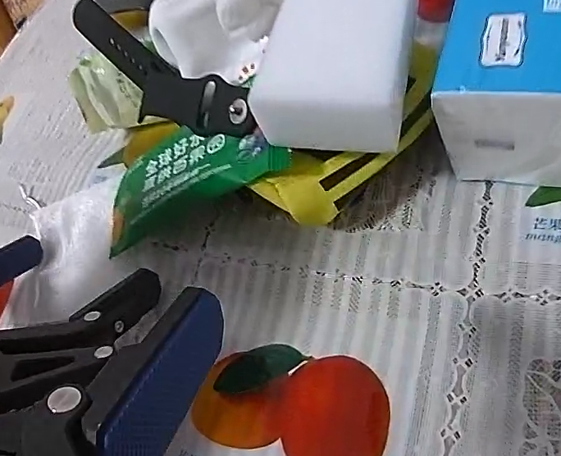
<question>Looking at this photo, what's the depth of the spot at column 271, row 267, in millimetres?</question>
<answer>219 millimetres.</answer>
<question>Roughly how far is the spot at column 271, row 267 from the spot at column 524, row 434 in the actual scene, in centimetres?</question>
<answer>12.2 centimetres.</answer>
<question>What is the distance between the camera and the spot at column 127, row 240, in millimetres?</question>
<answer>235 millimetres.</answer>
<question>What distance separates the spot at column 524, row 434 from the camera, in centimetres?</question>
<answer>14.5 centimetres.</answer>
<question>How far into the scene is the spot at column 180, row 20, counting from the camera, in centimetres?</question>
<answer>23.6 centimetres.</answer>
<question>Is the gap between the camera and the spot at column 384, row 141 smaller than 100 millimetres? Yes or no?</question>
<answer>No.</answer>
